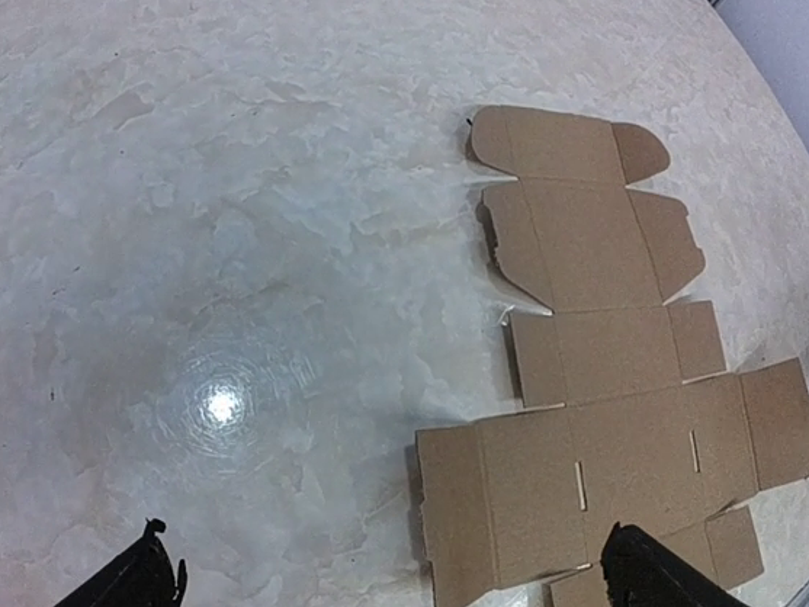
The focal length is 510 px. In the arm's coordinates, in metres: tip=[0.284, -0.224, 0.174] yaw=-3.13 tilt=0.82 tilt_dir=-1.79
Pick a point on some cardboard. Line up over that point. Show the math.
Cardboard: at (721, 543)
Spot straight below the gripper: (308, 517)
Offset right in the image ≈ 0.283 m
Offset up in the image ≈ -0.049 m
Image right, in the arm's axes = (cos(yaw), sin(yaw)) = (cos(-3.13), sin(-3.13)) = (-1.000, -0.012)
Image up, in the arm's axes = (-sin(yaw), cos(yaw)) = (0.012, -1.000)
Move = offset right × image right + offset up × image up = 0.283 × (-1.000, -0.012) + (-0.049) × (0.012, -1.000) = (-0.284, 0.046) m
Target = tip + move = (0.284, -0.224) + (-0.284, 0.046) = (0.000, -0.178) m
Length of the move = √((-0.284)² + 0.046²) = 0.288 m
Already lined up (within 0.02 m)? 0.288 ≥ 0.02, so no
